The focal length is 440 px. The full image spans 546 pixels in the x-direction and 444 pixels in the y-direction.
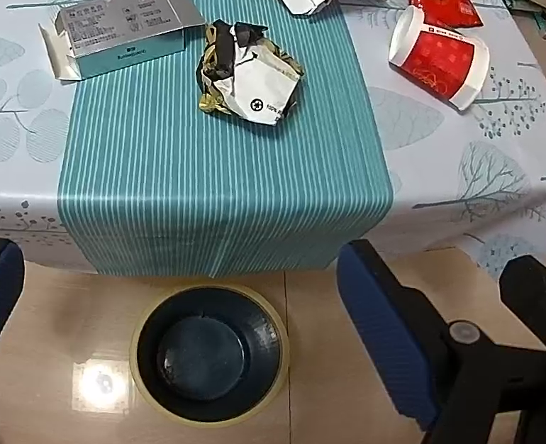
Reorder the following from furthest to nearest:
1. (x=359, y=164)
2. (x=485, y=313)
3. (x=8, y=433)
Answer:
1. (x=485, y=313)
2. (x=8, y=433)
3. (x=359, y=164)

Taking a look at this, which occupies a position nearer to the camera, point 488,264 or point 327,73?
point 327,73

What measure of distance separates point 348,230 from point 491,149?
0.17 m

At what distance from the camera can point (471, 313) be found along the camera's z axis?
3.727 ft

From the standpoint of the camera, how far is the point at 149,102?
33.7cm

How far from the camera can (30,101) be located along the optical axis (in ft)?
1.03

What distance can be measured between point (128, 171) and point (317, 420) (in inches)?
34.49

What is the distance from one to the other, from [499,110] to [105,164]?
0.39 m

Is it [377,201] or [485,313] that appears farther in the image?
[485,313]

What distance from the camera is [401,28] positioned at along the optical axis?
0.38m

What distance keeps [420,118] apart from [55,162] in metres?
0.32

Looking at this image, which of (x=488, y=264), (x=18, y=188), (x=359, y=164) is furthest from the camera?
(x=488, y=264)

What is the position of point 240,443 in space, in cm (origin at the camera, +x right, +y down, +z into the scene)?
(-5.0, 52.0, 92.6)

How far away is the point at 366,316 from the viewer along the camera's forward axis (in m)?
0.11

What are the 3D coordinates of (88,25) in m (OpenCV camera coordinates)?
(-0.159, -0.169, 0.328)

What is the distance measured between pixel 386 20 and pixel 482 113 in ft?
0.48

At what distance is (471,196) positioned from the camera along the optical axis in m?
0.37

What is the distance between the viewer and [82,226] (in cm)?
31.6

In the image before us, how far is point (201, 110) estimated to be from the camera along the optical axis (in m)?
0.34

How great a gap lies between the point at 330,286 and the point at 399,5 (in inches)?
30.53

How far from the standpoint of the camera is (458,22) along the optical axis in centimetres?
44.7

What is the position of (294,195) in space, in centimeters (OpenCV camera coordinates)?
(1.6, -2.0, 33.1)
